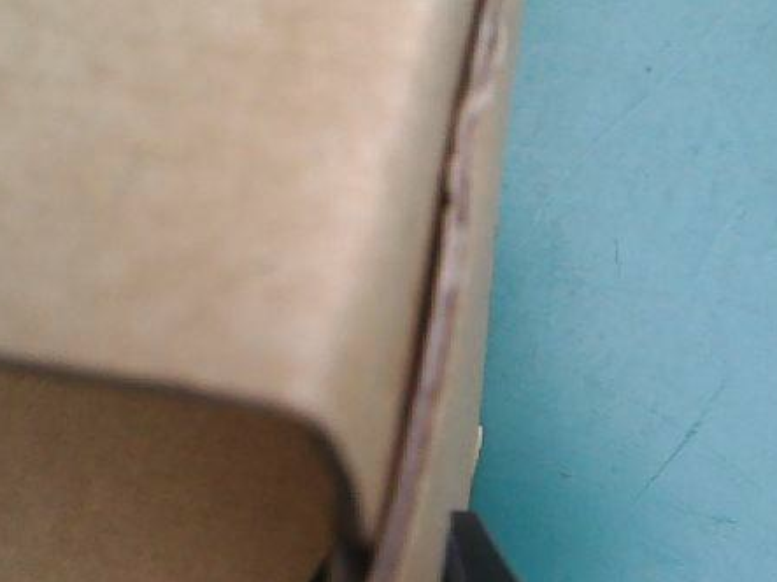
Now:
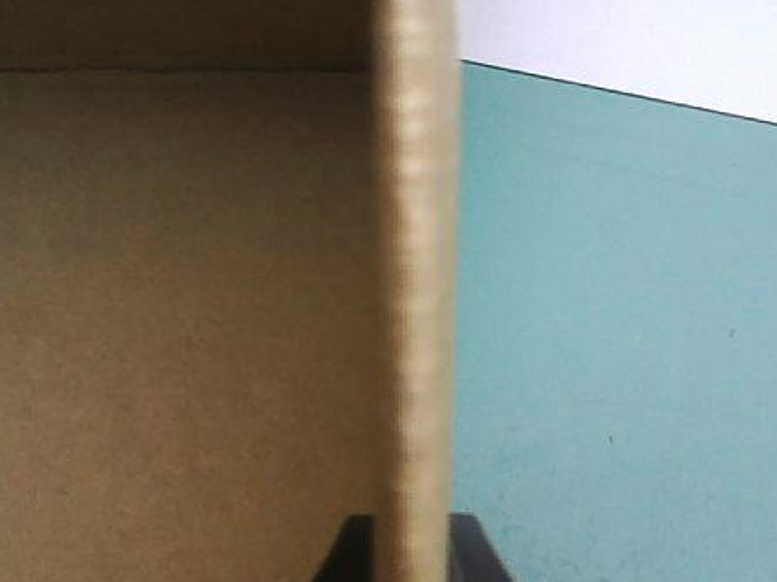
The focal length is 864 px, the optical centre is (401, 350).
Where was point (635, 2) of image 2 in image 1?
out of view
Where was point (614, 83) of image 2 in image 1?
out of view
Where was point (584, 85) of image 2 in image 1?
out of view
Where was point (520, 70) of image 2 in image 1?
out of view
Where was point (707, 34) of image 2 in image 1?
out of view
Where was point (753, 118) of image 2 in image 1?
out of view
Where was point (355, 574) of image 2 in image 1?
on the gripper
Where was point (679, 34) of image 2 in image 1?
out of view
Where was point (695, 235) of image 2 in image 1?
out of view
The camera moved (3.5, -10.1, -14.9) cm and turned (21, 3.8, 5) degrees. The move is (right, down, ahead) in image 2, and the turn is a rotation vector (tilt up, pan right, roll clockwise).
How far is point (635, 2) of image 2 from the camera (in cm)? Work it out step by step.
Same point in image 1: out of view, so can't triangulate
Depth ≈ 53.2 cm
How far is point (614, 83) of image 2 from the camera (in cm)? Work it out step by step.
Same point in image 1: out of view, so can't triangulate
Depth ≈ 52.5 cm
